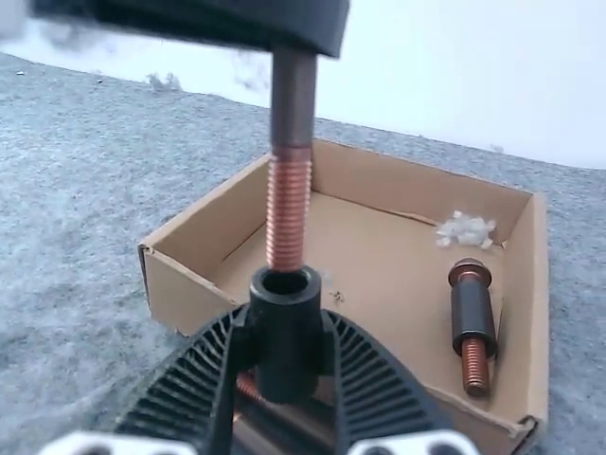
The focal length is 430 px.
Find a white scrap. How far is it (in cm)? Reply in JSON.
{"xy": [464, 228], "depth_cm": 25.7}
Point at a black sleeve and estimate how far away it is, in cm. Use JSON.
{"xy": [284, 300], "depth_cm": 10.1}
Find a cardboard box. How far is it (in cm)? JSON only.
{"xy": [180, 284], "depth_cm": 16.6}
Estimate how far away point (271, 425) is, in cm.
15.4
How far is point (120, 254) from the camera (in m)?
0.240
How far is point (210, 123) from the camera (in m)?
0.419
